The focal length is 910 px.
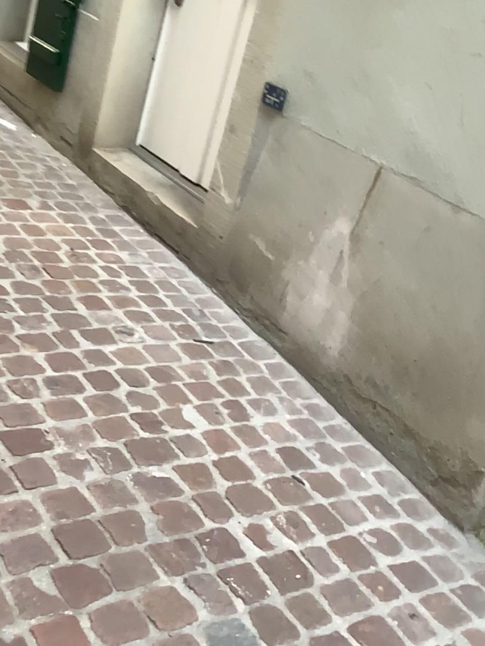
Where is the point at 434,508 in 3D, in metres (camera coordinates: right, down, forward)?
(0.50, 0.48, 2.40)

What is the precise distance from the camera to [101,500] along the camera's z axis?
205 centimetres

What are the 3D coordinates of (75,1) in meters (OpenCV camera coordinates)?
(-0.75, -1.45, 4.02)

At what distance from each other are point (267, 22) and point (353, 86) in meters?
0.43

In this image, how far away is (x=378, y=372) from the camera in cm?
258

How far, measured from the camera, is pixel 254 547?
6.75 feet

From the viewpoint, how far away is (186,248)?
336cm

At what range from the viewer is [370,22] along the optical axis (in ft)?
8.47

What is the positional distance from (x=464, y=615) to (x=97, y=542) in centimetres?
82

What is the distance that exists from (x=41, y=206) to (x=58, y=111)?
86 cm

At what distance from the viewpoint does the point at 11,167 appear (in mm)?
3818

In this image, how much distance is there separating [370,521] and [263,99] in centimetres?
144

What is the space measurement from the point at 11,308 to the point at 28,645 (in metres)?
1.26

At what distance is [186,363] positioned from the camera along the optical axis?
2.72 metres

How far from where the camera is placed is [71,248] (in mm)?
3236

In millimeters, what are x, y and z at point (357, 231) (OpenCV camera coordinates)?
(340, -270, 2654)

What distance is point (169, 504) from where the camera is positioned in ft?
6.91

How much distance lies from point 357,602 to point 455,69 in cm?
135
